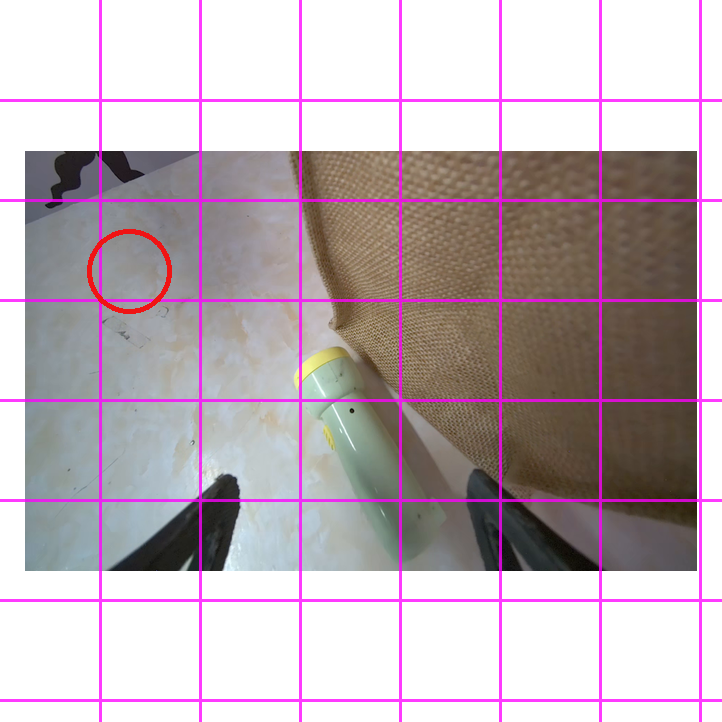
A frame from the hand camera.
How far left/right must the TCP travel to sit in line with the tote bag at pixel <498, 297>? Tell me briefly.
Around 50 mm to the right.
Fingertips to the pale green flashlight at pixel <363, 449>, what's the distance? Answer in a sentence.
I'd put it at 48 mm.
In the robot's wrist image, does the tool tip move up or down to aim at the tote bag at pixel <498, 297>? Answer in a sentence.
It has to go up to point at the tote bag at pixel <498, 297>.
